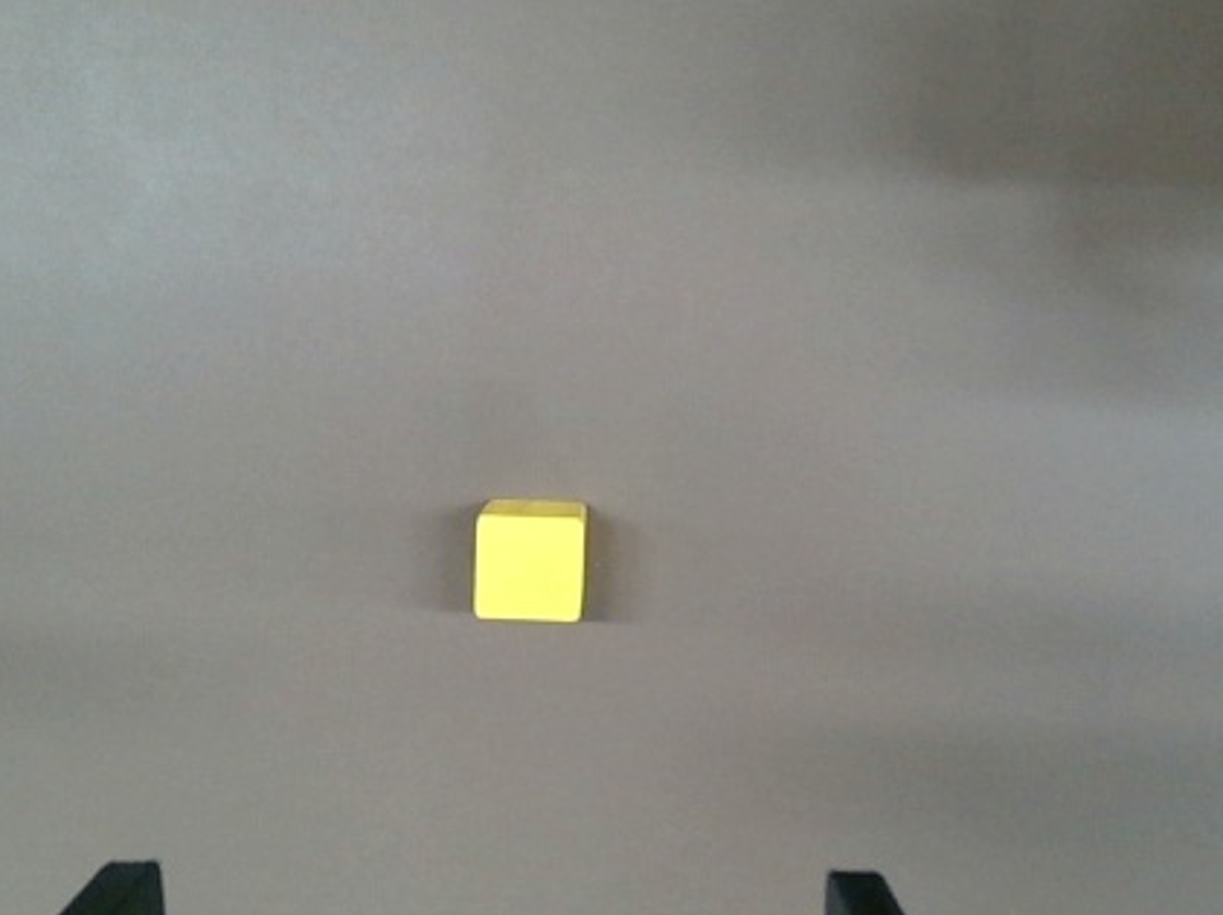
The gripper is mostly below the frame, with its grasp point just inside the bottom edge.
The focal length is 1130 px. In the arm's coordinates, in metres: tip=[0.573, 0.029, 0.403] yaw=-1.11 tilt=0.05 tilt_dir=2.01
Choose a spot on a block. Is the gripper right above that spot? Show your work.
Block: pixel (530, 562)
Where the gripper would land: (585, 531)
Offset right in the image ≈ -0.026 m
Offset up in the image ≈ -0.014 m
Image right, in the arm's axes = (cos(yaw), sin(yaw)) = (cos(-1.11), sin(-1.11)) = (0.445, -0.896)
Image up, in the arm's axes = (-sin(yaw), cos(yaw)) = (0.896, 0.445)
Move = offset right × image right + offset up × image up = -0.026 × (0.445, -0.896) + (-0.014) × (0.896, 0.445) = (-0.024, 0.017) m
Target = tip + move = (0.573, 0.029) + (-0.024, 0.017) = (0.549, 0.046) m
Length of the move = √((-0.024)² + 0.017²) = 0.029 m
Lined up (within 0.02 m)? 0.029 ≥ 0.02, so no
